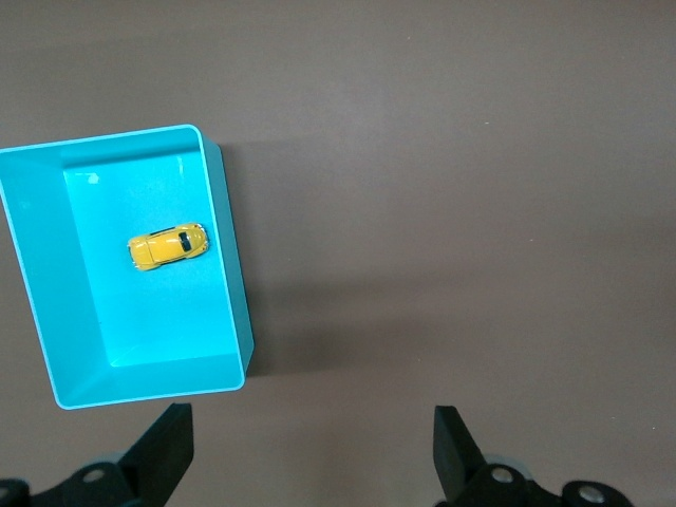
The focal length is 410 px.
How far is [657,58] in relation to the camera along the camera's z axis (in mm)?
528

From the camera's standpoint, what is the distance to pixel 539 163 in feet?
1.81

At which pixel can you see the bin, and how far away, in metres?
(238, 306), 0.531 metres

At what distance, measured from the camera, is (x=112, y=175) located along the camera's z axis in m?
0.56

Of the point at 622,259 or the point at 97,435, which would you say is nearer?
the point at 622,259

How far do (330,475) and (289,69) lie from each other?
0.60 metres

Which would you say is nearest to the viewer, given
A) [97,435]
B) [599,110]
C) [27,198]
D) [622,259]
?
[27,198]

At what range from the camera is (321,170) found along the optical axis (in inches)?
21.84

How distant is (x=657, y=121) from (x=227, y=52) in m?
0.58

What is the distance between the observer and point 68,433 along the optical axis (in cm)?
62.8

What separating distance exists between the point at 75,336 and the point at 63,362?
0.04 meters

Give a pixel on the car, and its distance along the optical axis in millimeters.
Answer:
(168,246), 535 millimeters

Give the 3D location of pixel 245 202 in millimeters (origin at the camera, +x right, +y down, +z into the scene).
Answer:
(-132, -77, 564)

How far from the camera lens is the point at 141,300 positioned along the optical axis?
59.0cm

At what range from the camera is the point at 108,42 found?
1.724 ft

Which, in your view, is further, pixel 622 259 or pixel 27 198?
pixel 622 259

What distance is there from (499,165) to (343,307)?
29.1 cm

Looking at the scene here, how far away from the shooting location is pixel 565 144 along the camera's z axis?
1.795 ft

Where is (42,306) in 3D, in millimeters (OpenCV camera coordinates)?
(-368, 60, 500)
